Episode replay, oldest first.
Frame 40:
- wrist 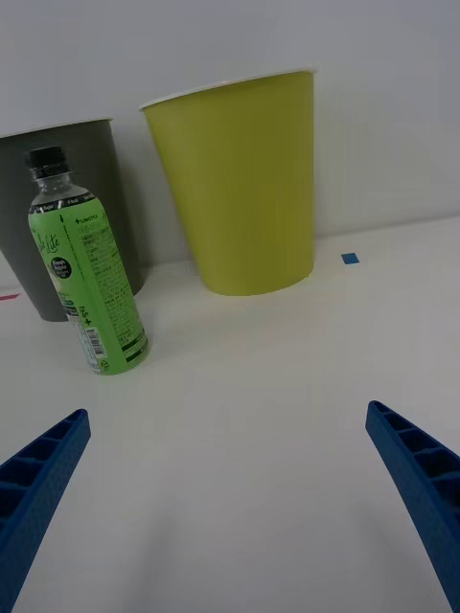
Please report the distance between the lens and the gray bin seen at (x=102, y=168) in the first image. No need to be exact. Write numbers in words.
eighteen inches
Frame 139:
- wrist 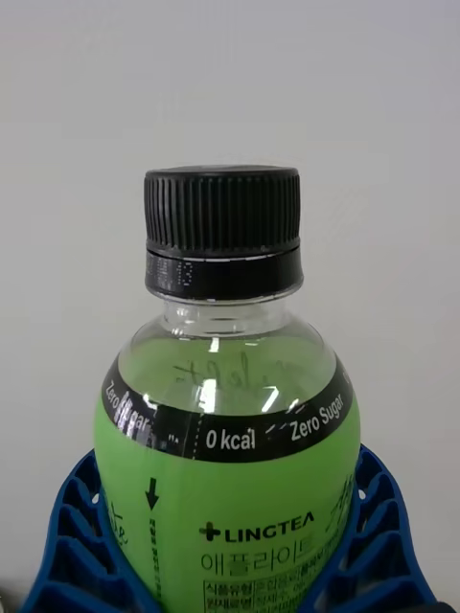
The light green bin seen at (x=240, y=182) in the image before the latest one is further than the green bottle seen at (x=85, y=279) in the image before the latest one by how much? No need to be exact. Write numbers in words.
three inches
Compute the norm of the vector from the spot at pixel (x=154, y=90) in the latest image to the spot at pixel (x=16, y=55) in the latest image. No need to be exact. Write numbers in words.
three inches
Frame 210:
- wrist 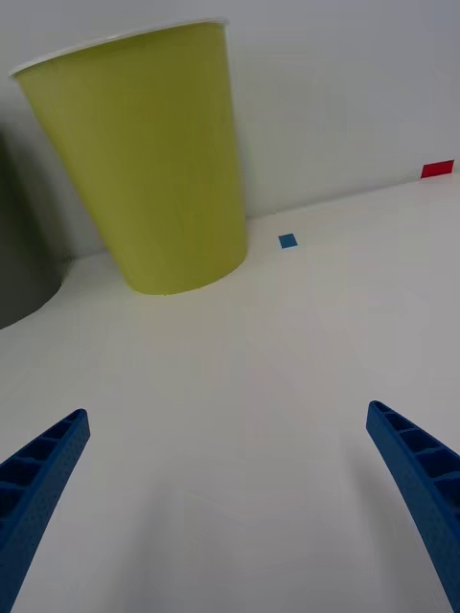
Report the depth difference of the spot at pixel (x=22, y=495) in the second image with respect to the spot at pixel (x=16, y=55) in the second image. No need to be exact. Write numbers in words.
two inches
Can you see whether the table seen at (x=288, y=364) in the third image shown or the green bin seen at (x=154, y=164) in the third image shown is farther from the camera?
the green bin
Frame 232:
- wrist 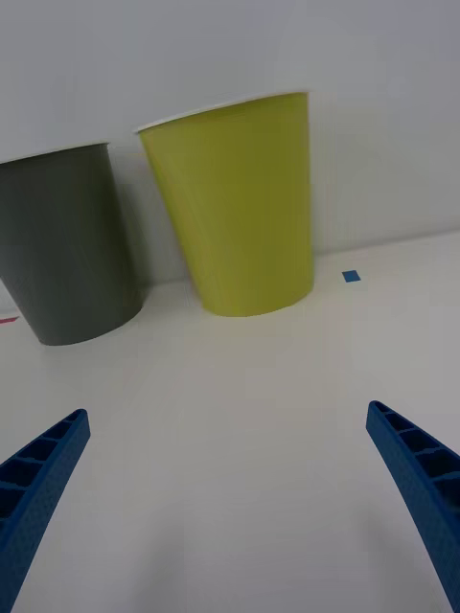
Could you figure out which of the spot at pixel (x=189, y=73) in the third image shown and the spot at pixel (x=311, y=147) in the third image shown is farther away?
the spot at pixel (x=311, y=147) in the third image shown
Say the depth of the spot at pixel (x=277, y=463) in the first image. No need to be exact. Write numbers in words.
ten inches
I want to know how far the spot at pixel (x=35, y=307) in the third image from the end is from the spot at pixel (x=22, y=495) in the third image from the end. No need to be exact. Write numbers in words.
five inches
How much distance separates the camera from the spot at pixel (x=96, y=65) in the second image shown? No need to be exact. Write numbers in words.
seven inches
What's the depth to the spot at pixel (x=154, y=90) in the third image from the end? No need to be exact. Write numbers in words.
seven inches
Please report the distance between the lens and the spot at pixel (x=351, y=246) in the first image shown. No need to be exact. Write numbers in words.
twenty-two inches
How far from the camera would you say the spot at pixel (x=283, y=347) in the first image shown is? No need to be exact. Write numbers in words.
fourteen inches
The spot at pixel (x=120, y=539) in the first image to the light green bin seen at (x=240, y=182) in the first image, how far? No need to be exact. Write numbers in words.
thirteen inches
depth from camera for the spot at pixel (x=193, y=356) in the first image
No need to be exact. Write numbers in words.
fifteen inches
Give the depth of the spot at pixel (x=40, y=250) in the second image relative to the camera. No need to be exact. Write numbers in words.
eight inches
